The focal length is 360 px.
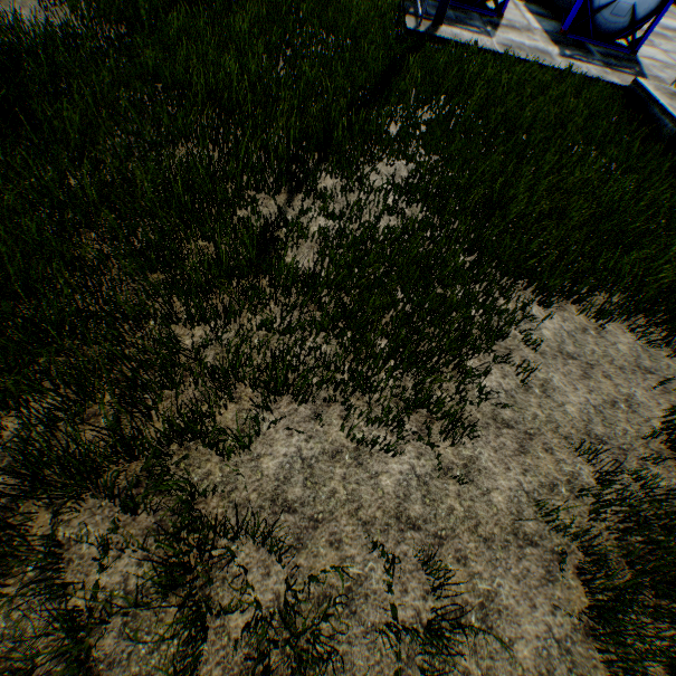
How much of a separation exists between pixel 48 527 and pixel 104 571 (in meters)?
0.50

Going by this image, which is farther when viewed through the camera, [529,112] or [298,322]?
[529,112]

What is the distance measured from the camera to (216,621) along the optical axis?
2303 mm

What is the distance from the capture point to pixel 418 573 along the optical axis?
8.79 feet

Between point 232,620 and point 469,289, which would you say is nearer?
point 232,620

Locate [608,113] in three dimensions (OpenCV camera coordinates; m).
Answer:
(6.53, -5.44, 8.73)

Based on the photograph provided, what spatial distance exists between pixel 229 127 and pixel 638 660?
7195 mm

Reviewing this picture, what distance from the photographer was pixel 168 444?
2.77 meters

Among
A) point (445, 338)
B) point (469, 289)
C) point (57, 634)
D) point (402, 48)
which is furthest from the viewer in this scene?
point (402, 48)

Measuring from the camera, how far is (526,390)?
383 centimetres

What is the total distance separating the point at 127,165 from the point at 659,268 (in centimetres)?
692

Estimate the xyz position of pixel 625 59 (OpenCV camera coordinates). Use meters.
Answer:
(9.89, -9.61, 12.44)

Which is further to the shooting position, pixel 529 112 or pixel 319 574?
pixel 529 112

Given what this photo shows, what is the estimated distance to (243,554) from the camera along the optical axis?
2.53m

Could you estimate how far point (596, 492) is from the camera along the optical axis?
10.5ft

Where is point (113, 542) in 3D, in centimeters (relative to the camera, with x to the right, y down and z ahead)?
(-152, 138, 241)

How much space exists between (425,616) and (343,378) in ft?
6.05

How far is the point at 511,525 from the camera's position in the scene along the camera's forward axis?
9.87ft

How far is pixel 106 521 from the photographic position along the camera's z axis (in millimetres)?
2486

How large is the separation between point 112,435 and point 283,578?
1551mm

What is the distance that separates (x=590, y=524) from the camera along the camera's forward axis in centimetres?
303

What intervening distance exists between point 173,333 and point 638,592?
14.3ft

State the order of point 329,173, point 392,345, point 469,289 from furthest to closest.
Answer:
point 329,173, point 469,289, point 392,345
